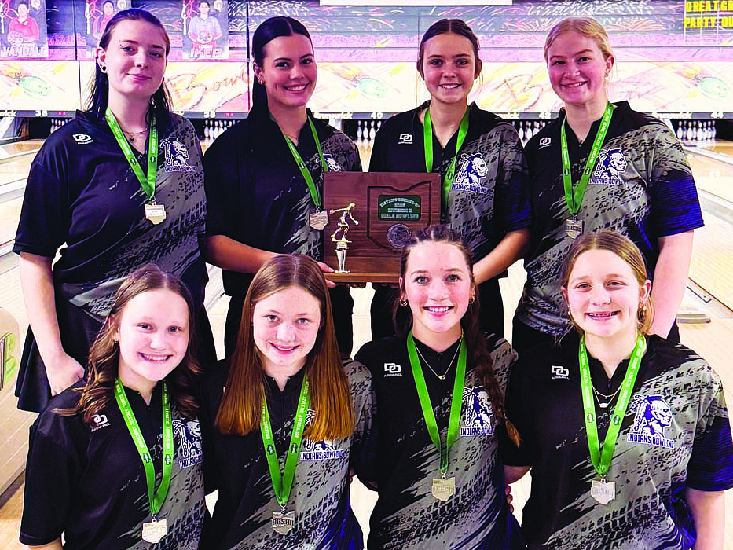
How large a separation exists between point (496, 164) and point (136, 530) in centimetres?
93

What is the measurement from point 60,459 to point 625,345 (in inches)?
35.3

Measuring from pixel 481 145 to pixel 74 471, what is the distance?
3.13 ft

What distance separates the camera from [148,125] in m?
1.65

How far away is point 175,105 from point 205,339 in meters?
5.65

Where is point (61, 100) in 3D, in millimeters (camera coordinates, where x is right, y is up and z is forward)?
(-2583, 1475, 7526)

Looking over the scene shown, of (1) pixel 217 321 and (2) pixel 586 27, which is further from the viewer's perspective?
(1) pixel 217 321

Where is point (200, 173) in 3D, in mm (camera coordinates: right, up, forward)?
(-315, 194, 1688)

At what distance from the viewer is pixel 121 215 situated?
1559 mm

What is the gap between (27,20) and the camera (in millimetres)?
6886

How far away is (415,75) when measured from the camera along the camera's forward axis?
712cm

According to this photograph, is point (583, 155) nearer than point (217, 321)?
Yes

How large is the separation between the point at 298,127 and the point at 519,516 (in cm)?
102

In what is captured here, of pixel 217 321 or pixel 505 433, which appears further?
pixel 217 321

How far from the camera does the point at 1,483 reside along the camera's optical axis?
2107 millimetres

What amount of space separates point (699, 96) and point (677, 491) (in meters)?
6.37

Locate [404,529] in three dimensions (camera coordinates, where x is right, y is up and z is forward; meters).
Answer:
(0.06, -0.42, 1.48)

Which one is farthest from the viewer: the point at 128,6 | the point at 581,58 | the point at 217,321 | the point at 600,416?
the point at 128,6

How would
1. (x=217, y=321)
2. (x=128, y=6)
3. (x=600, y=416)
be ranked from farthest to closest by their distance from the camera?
(x=128, y=6), (x=217, y=321), (x=600, y=416)

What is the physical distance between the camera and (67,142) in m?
1.56

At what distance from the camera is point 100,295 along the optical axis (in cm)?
159

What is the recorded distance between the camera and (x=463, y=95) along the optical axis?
1742mm

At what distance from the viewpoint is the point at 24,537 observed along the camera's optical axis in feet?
4.42
